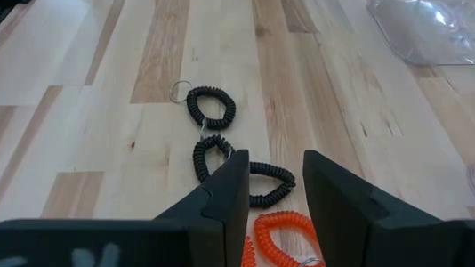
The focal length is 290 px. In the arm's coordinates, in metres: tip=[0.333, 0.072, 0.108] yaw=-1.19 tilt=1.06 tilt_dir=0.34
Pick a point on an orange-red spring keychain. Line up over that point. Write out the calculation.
Orange-red spring keychain: at (286, 219)
Spot straight below the gripper: (253, 248)
Offset right in the picture ≈ 0.025 m
Offset up in the picture ≈ 0.019 m
Picture right, in the arm's axes = (cos(yaw), sin(yaw)) = (cos(-1.19), sin(-1.19)) = (0.372, -0.928)
Picture up, in the arm's axes = (-sin(yaw), cos(yaw)) = (0.928, 0.372)
Move = offset right · picture right + offset up · picture up = 0.025 · (0.372, -0.928) + 0.019 · (0.928, 0.372) = (0.027, -0.016) m
New position = tip + move = (0.333, 0.072) + (0.027, -0.016) = (0.360, 0.056) m
Length of the move = √(0.027² + (-0.016)²) = 0.031 m
Lined up before the move (within 0.02 m)? 0.031 ≥ 0.02, so no
